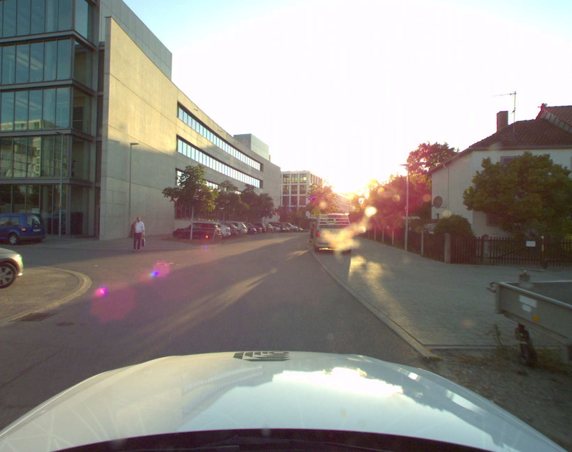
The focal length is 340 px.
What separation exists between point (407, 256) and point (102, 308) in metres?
13.6

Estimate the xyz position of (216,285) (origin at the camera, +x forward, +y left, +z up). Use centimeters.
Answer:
(831, 175, -145)

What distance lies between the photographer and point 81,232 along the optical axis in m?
24.7

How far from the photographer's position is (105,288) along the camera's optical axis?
7780mm

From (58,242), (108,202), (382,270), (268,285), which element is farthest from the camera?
(108,202)

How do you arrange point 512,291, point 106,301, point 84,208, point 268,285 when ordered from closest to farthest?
point 512,291
point 106,301
point 268,285
point 84,208

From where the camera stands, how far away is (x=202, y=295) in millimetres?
7137

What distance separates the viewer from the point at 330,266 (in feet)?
40.2

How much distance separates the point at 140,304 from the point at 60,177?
20.9m

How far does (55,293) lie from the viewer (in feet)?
23.0

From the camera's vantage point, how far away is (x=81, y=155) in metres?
24.7

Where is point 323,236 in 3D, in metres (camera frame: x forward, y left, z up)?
(17.14, -1.78, -0.51)

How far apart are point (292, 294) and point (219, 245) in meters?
16.2

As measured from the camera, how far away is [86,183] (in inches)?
951

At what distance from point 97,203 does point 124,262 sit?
14.9 m

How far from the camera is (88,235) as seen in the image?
2409cm

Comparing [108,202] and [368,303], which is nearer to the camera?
[368,303]

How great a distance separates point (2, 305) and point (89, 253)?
1032 cm

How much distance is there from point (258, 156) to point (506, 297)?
65.5m

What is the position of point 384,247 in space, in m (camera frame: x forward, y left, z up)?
(21.26, -5.91, -1.26)

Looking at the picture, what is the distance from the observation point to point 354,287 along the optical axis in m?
8.13

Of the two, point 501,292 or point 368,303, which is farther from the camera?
point 368,303

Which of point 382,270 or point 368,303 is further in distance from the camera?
point 382,270
